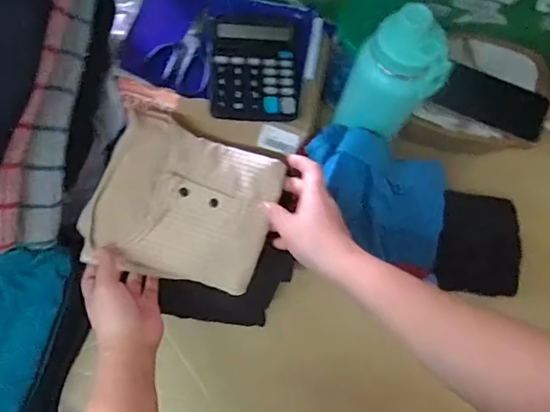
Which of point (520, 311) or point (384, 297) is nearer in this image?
point (384, 297)

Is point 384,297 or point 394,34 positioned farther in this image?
point 394,34

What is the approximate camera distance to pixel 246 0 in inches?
27.81

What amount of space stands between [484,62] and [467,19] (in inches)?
2.89

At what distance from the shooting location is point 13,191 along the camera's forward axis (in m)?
0.471

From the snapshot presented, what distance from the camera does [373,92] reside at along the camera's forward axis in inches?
21.73

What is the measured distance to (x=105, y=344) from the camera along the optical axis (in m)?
0.459

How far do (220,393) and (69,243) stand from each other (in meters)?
0.283

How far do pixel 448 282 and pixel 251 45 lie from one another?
424 mm

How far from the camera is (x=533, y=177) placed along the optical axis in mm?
702

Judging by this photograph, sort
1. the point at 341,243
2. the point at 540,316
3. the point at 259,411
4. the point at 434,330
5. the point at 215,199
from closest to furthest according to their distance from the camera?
the point at 434,330
the point at 341,243
the point at 215,199
the point at 259,411
the point at 540,316

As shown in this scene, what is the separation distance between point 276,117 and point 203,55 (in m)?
0.131

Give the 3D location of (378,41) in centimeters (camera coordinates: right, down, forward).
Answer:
(10.6, -17.2, 51.2)

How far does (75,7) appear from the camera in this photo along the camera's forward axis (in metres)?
0.501

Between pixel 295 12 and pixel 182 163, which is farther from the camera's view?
pixel 295 12

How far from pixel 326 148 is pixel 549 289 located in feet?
1.299

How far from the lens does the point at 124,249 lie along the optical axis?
22.11 inches

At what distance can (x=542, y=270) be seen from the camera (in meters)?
0.728

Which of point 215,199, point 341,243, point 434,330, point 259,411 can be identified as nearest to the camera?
point 434,330

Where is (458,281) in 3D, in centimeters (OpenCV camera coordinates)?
(25.2, 10.4, 70.2)

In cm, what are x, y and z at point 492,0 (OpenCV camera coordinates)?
(27.6, -26.3, 64.1)

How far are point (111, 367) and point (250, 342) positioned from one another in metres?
0.262

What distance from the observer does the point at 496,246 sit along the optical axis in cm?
67.7
